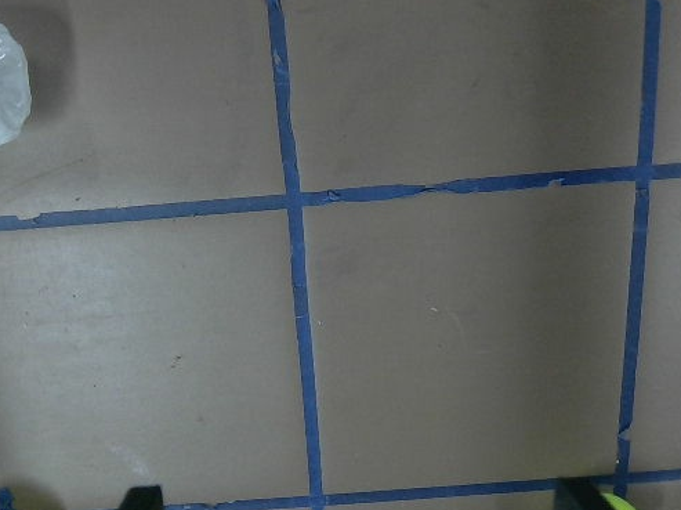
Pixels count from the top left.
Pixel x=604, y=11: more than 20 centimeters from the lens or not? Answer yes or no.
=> Yes
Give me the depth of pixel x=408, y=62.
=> 41.4 centimeters
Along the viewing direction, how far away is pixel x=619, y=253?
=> 45.5 centimeters
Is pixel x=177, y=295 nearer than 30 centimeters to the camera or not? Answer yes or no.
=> No
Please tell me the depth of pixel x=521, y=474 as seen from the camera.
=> 50.1 centimeters
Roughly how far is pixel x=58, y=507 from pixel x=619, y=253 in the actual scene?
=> 46.4 centimeters
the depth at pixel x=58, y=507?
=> 49.2 centimeters
